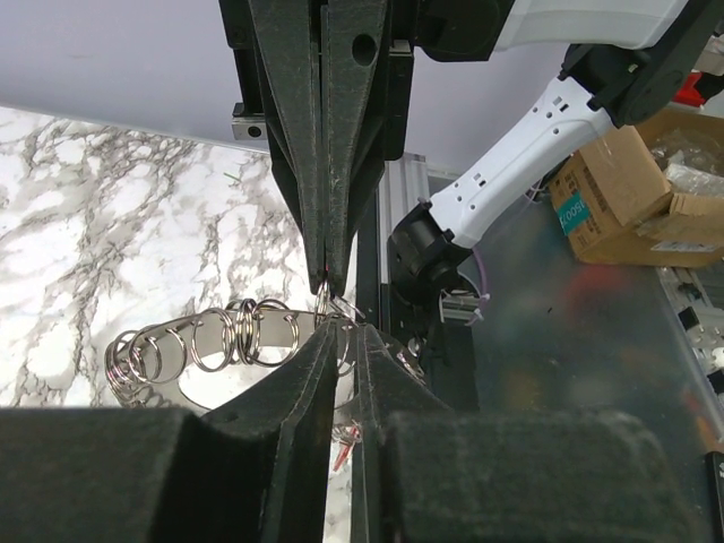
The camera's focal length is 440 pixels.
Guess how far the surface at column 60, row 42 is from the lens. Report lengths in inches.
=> 25.4
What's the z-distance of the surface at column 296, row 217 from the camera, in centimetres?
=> 18.3
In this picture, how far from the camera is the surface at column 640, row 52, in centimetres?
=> 37.0
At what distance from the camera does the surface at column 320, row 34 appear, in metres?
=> 0.143
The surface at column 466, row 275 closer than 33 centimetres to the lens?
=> No
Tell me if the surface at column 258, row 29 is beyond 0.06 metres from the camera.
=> Yes
